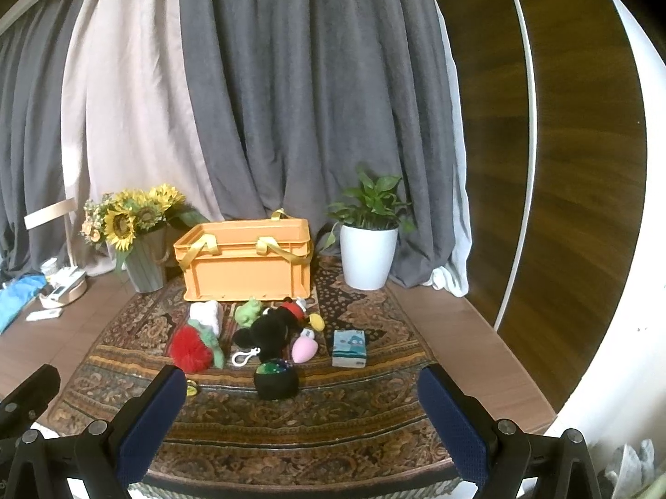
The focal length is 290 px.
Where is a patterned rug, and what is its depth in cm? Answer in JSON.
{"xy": [355, 443], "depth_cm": 30.9}
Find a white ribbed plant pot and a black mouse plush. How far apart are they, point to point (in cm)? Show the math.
White ribbed plant pot: pixel (367, 252), depth ~ 62.2 cm
Black mouse plush: pixel (270, 333), depth ~ 46.5 cm
Offset in the image plane ~ 25.0 cm
Depth offset = 62.2 - 46.5 = 15.7 cm
Straight-line distance = sqrt(offset in the image plane**2 + depth offset**2) = sqrt(25.0**2 + 15.7**2) = 29.5 cm
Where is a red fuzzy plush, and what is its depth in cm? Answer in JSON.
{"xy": [191, 356], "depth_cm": 40.8}
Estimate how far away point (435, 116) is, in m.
0.50
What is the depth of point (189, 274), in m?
0.60
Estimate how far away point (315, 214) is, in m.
0.74
